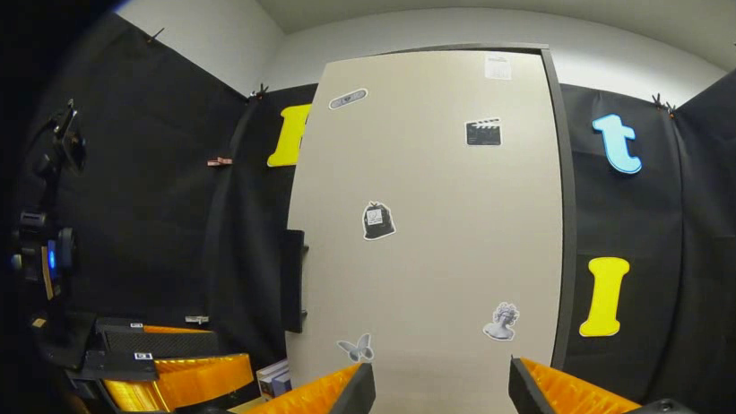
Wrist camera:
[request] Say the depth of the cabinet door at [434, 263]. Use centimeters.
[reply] 32.9cm.
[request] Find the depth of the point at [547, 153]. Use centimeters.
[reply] 30.0cm from the camera.
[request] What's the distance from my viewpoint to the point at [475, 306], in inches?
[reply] 11.7in, roughly.
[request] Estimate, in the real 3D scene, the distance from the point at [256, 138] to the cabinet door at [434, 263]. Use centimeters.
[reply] Around 112.7cm.
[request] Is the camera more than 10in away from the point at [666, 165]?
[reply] Yes
